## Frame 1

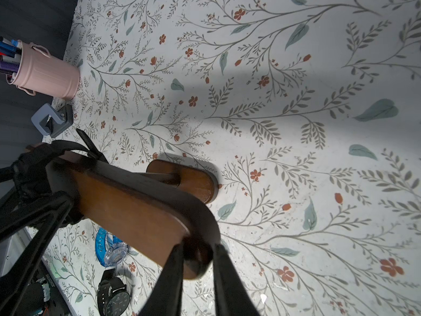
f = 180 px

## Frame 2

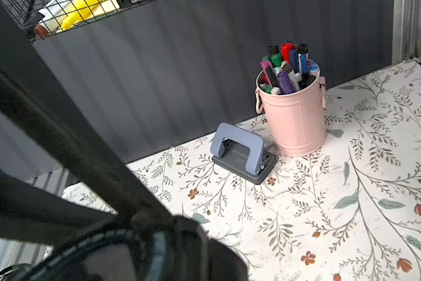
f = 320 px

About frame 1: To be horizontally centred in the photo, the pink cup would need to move right.
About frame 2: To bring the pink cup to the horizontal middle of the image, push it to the left.
